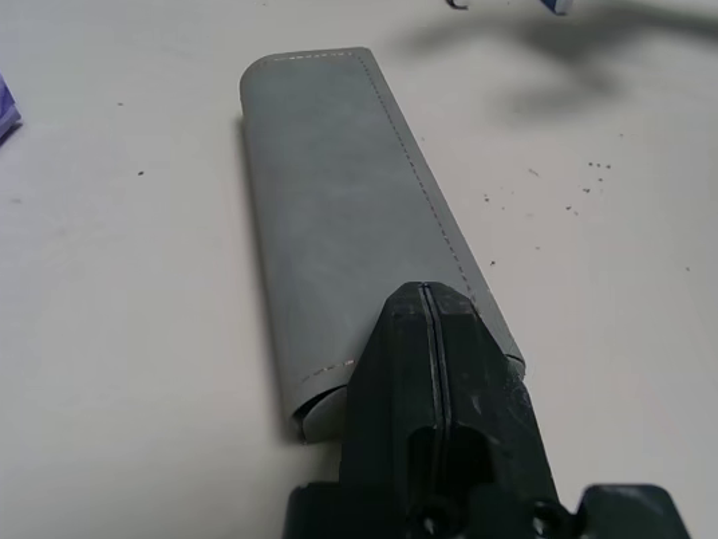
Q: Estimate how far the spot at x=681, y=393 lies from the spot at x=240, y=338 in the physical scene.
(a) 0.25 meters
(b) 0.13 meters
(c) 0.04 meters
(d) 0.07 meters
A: (b)
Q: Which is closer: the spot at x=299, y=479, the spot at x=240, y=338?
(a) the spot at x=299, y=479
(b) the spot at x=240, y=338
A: (a)
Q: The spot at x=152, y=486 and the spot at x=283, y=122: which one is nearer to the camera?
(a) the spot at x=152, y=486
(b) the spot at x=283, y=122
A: (a)
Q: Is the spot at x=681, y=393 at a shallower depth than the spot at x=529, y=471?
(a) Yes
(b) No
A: (b)
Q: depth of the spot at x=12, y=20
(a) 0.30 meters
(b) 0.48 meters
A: (a)
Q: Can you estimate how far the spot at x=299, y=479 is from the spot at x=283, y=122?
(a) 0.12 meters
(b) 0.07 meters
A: (a)
